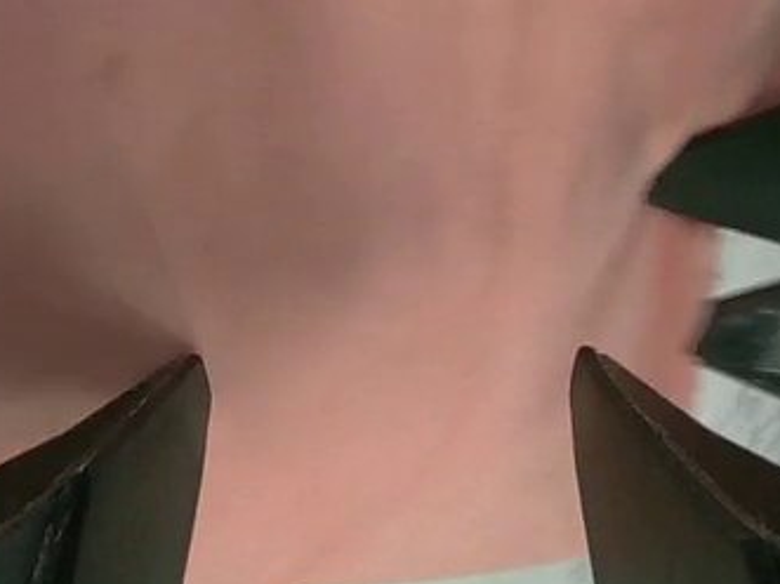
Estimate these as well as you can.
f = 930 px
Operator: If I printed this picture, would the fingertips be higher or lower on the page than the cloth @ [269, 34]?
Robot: The fingertips are lower in the picture.
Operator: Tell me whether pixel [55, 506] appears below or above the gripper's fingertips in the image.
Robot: Pixel [55, 506] appears below the gripper's fingertips in the image.
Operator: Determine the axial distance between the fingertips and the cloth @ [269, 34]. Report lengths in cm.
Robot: Close to 4.3 cm.
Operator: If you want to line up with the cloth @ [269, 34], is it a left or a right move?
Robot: My answer: left.
